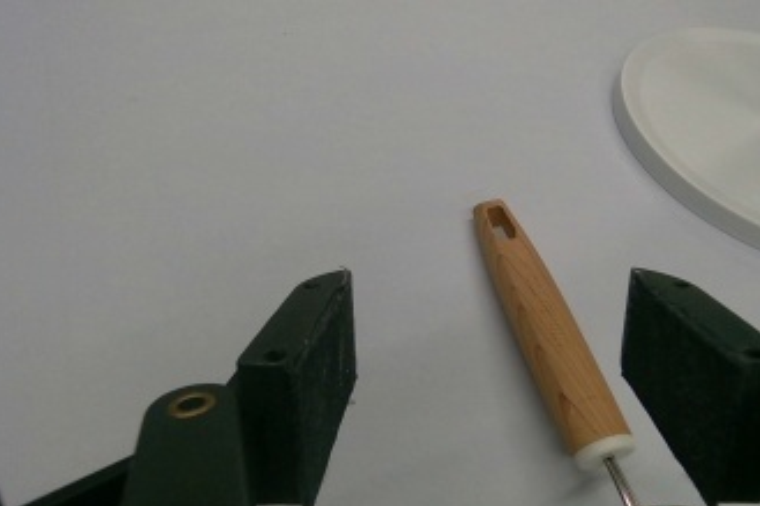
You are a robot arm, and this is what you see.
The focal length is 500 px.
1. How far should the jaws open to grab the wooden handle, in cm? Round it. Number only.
2
